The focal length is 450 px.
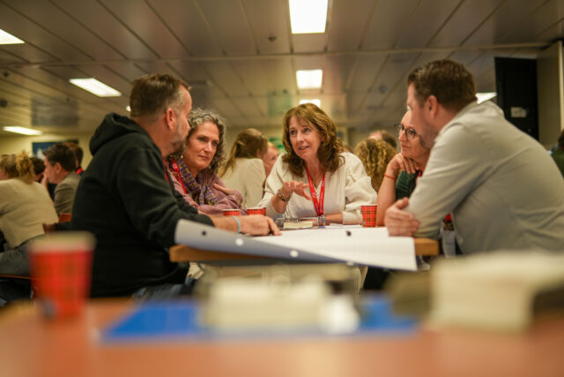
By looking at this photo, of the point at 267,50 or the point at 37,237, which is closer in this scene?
the point at 37,237

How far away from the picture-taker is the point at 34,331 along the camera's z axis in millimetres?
684

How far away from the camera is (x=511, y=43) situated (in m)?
6.46

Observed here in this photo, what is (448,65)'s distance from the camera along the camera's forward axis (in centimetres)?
187

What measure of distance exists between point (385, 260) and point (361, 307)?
0.62 m

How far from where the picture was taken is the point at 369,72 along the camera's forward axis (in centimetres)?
770

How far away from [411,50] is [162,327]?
6.59 m

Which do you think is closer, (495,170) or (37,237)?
(495,170)

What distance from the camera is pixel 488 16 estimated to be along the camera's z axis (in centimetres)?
543

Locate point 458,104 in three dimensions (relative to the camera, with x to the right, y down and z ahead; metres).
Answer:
(0.73, -0.34, 1.86)

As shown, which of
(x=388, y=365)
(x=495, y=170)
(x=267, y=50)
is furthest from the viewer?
(x=267, y=50)

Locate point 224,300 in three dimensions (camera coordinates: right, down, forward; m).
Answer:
(-0.08, 0.16, 0.64)

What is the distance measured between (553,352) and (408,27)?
5747 mm

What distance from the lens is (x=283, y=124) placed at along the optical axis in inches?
125

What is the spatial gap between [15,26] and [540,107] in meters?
7.16

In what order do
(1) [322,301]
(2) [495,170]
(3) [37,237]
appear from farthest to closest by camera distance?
1. (3) [37,237]
2. (2) [495,170]
3. (1) [322,301]

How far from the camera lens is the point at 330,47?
6.38m

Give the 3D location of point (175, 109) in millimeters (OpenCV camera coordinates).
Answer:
(-466, -348, 1986)

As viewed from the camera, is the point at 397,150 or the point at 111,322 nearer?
the point at 111,322

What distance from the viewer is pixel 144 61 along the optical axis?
6.62m

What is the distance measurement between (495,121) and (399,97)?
8.34m

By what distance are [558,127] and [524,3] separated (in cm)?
209

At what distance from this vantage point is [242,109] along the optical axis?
1053 centimetres
